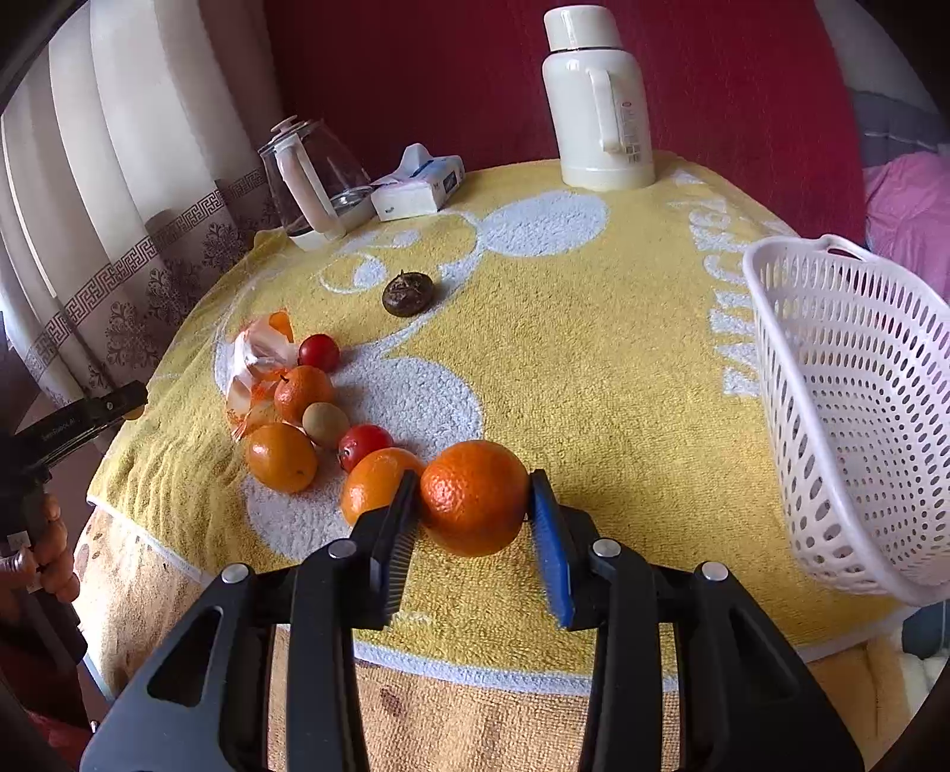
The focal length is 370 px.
With the gripper camera view in mind, would the orange at (x=476, y=486) be wider than 4.4 cm?
1. Yes 2. No
2
With the gripper camera view in mind, would the dark wrinkled fruit at (x=407, y=296) be narrower than 2 cm?
1. No 2. Yes
1
The spot occupied by the red tomato at (x=364, y=438) is where the orange at (x=476, y=486) needs to end up; what move in the camera's left/right, up/down and forward/back directions gets it there?
1. left by 5 cm, up by 0 cm and forward by 7 cm 2. right by 5 cm, up by 0 cm and forward by 7 cm
1
From what you can see on screen, is the red tomato at (x=364, y=438) up or down from the dark wrinkled fruit at (x=407, y=296)?
1. down 2. up
1
With the orange at (x=476, y=486) as the destination, does the dark wrinkled fruit at (x=407, y=296) travel closer to the camera or farther from the camera?
1. farther 2. closer
2
